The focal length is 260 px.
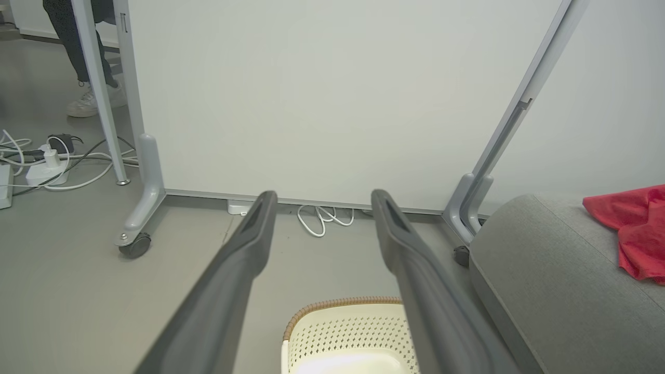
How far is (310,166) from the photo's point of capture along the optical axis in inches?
28.96

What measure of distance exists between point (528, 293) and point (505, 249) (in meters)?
0.10

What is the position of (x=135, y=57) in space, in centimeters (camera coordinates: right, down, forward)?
(-43.1, -26.8, 53.2)

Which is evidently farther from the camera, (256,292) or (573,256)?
(256,292)

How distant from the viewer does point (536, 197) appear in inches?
22.27

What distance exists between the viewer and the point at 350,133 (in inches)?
27.36

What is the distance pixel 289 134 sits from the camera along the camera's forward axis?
0.67 m

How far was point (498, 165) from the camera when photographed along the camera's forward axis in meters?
0.83

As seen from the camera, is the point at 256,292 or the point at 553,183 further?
the point at 553,183

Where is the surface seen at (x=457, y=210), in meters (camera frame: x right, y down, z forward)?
(0.440, 0.107, 0.887)

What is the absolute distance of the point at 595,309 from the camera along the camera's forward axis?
0.38 meters

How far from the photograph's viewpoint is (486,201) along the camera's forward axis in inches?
35.87

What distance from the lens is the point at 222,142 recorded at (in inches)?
26.04

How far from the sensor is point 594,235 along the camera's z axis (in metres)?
0.44

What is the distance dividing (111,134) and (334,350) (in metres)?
0.86

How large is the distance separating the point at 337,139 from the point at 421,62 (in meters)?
0.28

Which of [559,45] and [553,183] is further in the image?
[553,183]

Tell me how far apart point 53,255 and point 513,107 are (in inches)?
49.40

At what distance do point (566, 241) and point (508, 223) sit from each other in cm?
12.6

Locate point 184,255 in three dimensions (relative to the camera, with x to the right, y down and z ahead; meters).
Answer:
(-0.378, 0.191, 0.634)

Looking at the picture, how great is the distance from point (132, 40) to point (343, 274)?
0.73m

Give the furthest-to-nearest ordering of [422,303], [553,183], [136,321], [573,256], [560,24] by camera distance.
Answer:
[553,183] > [560,24] > [136,321] > [573,256] > [422,303]

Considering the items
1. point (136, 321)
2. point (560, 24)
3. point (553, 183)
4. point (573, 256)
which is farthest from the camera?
point (553, 183)
